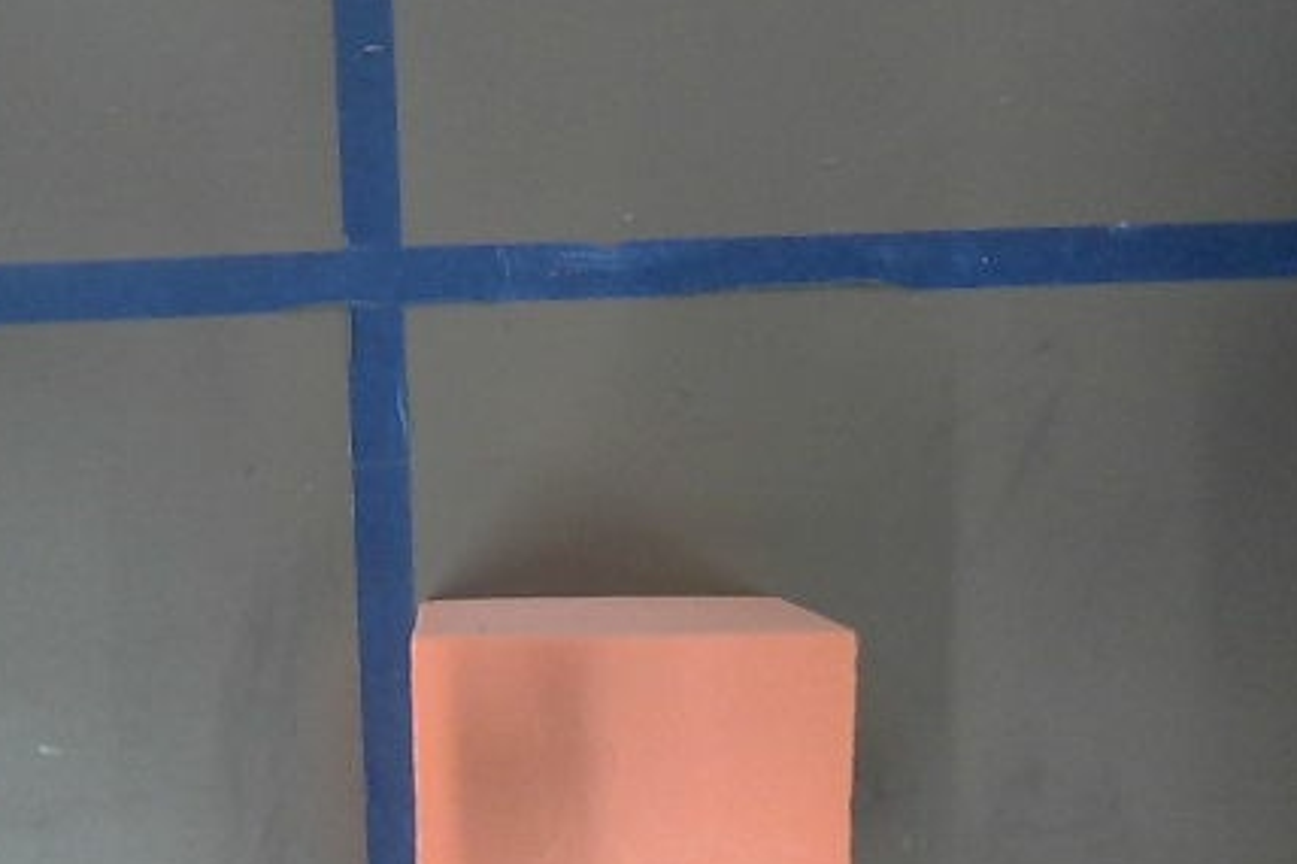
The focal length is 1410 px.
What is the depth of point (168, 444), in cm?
24.1
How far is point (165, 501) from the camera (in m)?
0.242
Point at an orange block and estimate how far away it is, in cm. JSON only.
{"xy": [631, 759], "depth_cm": 19.0}
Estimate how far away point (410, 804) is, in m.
0.249
